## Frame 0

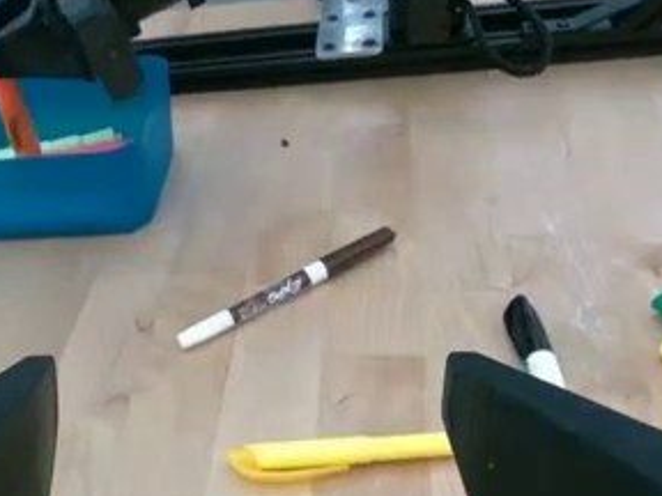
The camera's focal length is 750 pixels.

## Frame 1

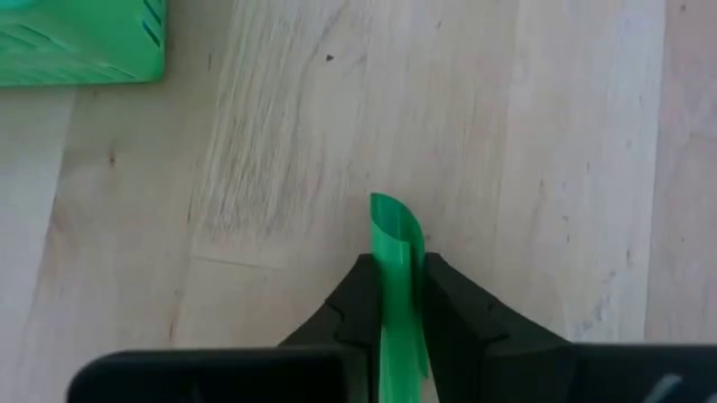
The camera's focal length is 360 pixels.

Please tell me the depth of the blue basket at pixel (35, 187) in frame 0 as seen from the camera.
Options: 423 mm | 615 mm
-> 423 mm
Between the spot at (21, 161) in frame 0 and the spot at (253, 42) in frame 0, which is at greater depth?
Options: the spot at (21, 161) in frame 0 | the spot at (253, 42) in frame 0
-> the spot at (253, 42) in frame 0
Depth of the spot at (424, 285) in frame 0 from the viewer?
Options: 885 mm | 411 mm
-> 411 mm
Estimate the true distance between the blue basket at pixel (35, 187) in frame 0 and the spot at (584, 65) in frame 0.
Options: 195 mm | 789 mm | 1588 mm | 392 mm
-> 392 mm
